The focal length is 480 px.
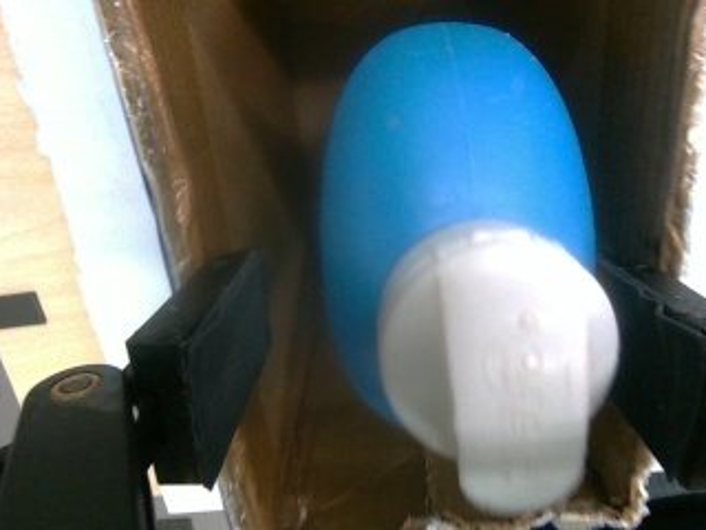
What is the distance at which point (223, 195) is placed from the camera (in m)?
0.117

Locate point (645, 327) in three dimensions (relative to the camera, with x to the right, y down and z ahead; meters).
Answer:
(0.047, 0.010, 0.074)

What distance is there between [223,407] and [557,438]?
0.052 meters

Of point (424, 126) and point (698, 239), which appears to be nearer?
point (424, 126)

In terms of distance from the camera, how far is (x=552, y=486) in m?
0.072

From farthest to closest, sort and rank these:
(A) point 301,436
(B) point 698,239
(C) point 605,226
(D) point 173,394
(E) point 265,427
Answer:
(B) point 698,239 > (A) point 301,436 > (E) point 265,427 > (C) point 605,226 > (D) point 173,394

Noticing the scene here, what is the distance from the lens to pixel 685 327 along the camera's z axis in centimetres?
6.7

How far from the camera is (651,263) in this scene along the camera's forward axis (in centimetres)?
8.0

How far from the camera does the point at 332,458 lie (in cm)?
14.7

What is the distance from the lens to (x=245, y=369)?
8.6 centimetres

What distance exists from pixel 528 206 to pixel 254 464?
9.4 cm

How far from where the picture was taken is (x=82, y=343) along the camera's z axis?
0.307m

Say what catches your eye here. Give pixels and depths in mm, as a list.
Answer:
- open cardboard box [274, 166]: 175 mm
- white cap [499, 365]: 68 mm
- blue bottle [455, 166]: 69 mm

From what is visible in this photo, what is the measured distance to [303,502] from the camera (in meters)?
0.138

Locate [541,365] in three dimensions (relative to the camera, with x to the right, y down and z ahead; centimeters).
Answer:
(2.7, 1.4, 6.8)

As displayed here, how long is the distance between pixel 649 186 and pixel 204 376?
90 millimetres

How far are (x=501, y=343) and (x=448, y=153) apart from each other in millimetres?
28

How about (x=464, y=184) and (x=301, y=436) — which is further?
(x=301, y=436)
